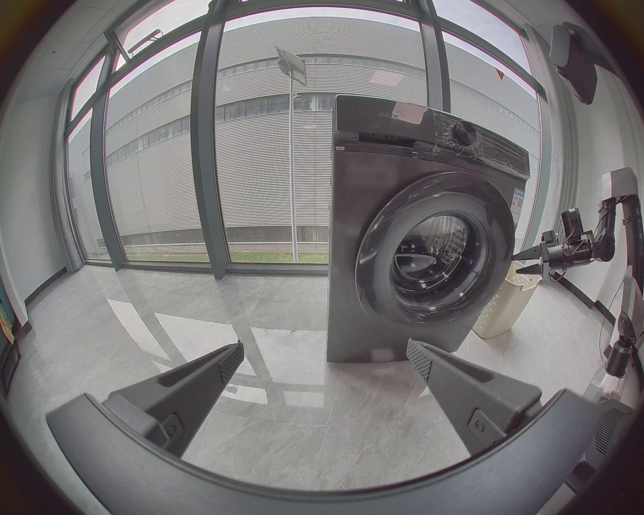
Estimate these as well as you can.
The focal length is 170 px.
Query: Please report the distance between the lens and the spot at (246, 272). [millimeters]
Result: 1239 mm.
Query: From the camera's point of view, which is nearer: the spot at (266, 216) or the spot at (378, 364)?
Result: The spot at (378, 364).
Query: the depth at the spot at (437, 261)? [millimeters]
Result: 486 mm.
